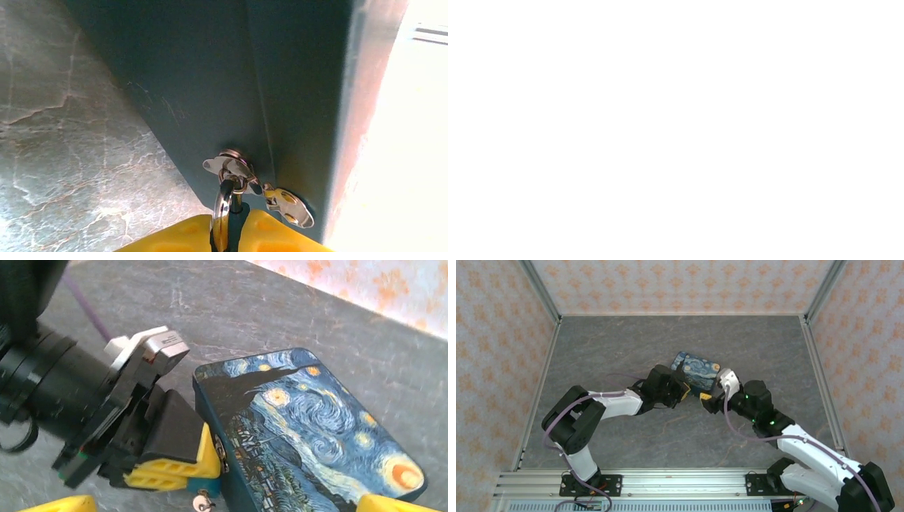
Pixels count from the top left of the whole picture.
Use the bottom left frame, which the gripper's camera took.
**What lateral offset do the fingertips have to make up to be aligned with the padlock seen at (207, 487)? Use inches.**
0.5 in left

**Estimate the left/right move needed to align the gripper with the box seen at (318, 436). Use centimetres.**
7.3 cm right

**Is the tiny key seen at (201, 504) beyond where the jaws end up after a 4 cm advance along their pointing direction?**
yes

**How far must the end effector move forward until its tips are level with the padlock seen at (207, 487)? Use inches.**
4.3 in

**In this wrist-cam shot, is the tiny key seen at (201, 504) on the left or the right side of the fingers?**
left

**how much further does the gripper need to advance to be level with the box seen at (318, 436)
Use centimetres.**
13.6 cm

